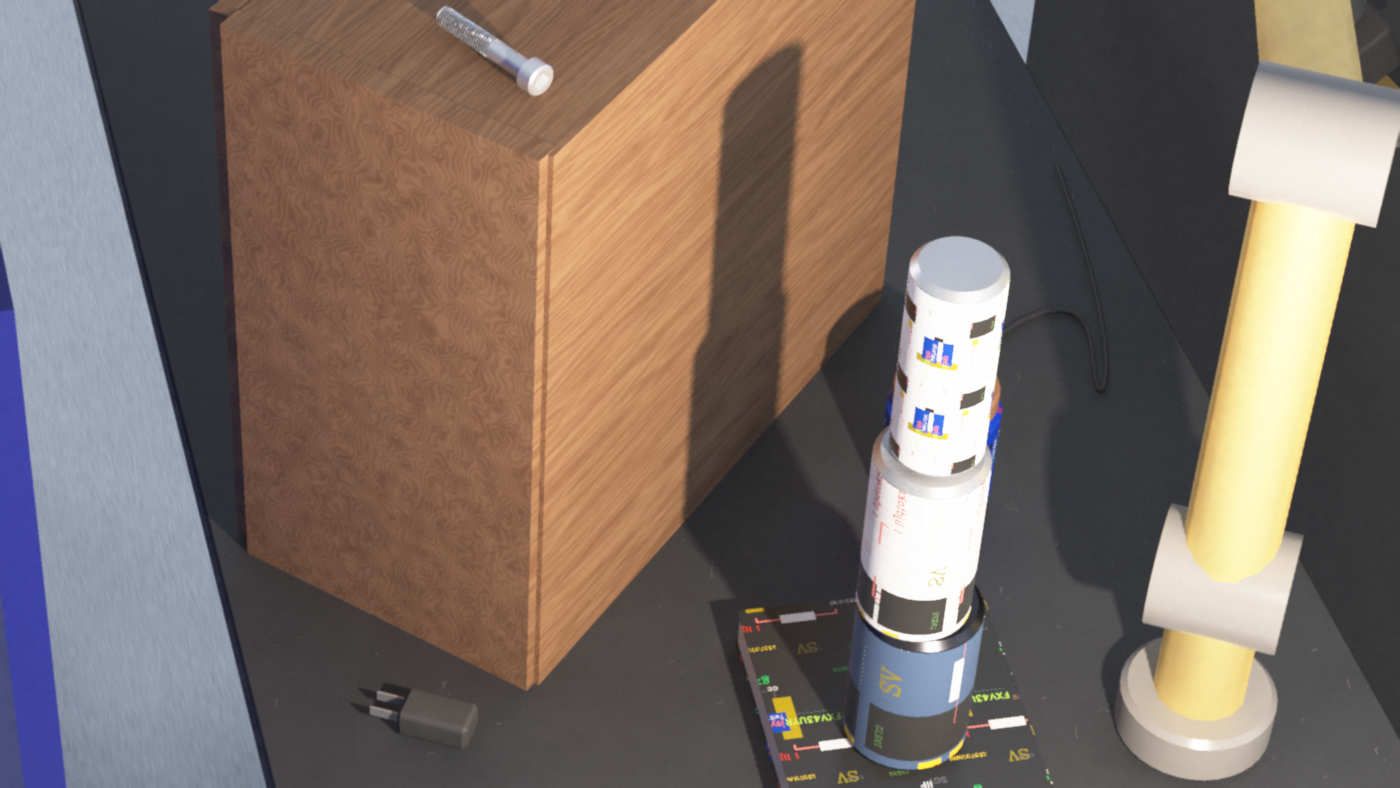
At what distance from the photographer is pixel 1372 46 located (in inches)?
92.82

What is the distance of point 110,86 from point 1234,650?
963mm

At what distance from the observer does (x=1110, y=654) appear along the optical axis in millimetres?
2194

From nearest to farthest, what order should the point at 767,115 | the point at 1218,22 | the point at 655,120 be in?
the point at 655,120
the point at 767,115
the point at 1218,22

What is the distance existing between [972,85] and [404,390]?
0.72 metres

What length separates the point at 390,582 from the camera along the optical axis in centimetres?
215.7

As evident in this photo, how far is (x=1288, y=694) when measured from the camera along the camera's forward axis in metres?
2.18

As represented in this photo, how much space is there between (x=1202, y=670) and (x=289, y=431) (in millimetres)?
563

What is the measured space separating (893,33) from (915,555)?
432 mm

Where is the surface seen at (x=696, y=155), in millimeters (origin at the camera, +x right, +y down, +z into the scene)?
(-2, -138, 2041)

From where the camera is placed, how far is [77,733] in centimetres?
295.9

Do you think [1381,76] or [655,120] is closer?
[655,120]

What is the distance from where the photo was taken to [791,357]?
2316mm

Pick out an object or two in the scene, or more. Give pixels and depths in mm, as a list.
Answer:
- bolt [498,52]: 1912 mm
- can [920,546]: 1948 mm

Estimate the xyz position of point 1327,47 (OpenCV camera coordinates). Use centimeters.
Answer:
(34.2, -18.9, 192.1)

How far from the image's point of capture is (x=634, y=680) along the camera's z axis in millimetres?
2158

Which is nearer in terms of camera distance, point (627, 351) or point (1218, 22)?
point (627, 351)

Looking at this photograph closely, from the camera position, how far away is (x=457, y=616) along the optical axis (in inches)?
84.28
